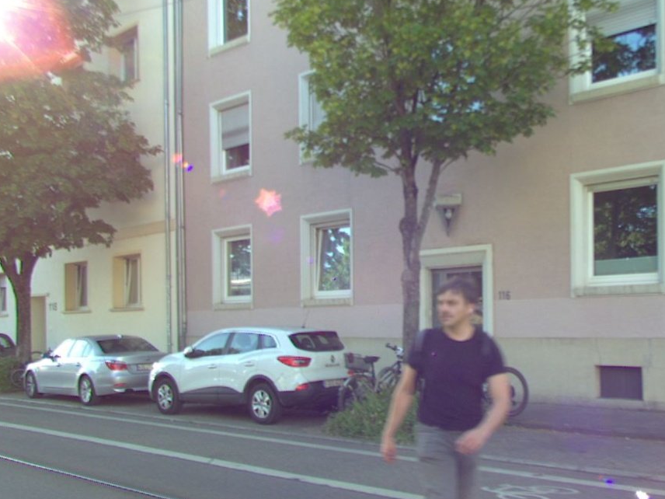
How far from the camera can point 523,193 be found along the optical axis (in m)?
13.4

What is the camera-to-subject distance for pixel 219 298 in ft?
65.2

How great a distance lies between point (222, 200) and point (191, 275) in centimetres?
220

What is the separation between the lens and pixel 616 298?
12.0 m

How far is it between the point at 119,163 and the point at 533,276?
48.4ft

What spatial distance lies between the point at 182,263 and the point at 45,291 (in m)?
8.02

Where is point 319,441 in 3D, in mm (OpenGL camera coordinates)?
(-177, -2741, -11231)

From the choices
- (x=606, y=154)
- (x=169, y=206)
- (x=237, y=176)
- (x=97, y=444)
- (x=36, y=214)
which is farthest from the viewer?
(x=169, y=206)

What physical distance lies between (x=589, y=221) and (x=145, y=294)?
43.6ft

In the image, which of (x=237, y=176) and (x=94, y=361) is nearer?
(x=94, y=361)

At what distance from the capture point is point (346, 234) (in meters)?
17.3

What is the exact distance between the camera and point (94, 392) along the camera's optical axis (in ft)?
53.7

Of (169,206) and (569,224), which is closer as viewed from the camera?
(569,224)

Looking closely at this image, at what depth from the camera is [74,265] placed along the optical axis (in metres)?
25.1

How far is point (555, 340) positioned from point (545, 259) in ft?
4.46

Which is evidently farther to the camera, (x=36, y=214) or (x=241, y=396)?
(x=36, y=214)

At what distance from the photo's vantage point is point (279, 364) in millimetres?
12535

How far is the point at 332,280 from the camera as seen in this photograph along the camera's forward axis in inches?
687

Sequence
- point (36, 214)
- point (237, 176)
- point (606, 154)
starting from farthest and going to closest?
point (237, 176) → point (36, 214) → point (606, 154)

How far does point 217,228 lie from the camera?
19866 millimetres

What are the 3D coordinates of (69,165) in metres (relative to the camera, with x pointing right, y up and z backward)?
(-6.19, 1.89, -19.10)

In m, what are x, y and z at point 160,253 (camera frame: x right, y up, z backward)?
(-4.62, -0.15, -21.47)

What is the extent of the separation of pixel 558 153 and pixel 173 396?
26.3 feet
